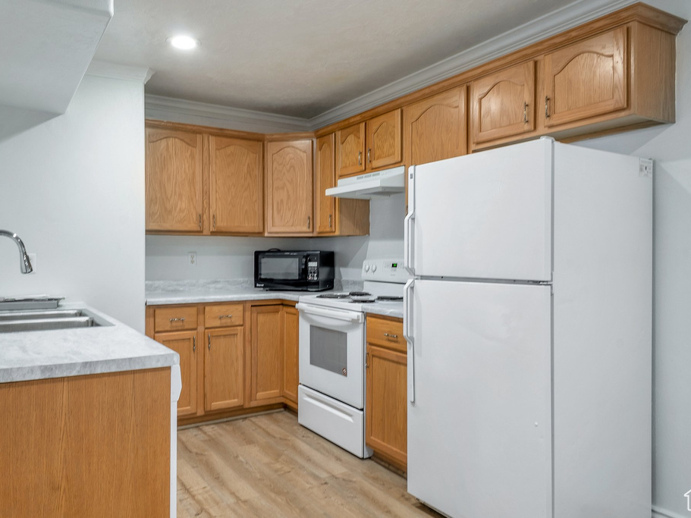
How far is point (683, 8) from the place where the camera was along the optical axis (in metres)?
2.19

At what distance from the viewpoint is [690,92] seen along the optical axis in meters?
2.16

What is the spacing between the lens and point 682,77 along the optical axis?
2.19 m

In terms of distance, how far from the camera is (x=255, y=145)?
4038 millimetres

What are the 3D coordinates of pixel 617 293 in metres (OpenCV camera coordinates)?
(1.08, 0.14, 2.11)

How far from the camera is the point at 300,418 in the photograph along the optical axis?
3576mm

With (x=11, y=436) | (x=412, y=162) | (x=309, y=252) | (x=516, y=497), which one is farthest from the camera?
(x=309, y=252)

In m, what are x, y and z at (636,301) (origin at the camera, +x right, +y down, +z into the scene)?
(1.20, 0.18, 2.19)

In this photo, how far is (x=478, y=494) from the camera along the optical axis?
2.12 metres

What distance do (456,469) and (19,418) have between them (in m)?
1.68

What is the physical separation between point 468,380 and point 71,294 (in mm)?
2347

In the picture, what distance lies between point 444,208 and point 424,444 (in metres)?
1.08

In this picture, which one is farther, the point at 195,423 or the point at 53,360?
the point at 195,423

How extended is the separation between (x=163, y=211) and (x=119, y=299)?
2.42 ft

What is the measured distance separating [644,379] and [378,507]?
4.28 ft

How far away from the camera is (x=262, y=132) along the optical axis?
175 inches

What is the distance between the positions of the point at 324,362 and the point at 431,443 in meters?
1.13

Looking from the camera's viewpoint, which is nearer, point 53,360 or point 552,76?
point 53,360

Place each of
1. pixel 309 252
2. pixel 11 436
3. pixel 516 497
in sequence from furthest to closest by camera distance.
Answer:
pixel 309 252
pixel 516 497
pixel 11 436

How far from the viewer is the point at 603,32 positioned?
2.15 metres

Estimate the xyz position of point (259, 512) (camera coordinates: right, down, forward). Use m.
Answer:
(-0.40, 1.17, 2.38)

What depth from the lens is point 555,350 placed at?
1896 mm

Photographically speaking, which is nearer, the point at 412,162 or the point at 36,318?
the point at 36,318
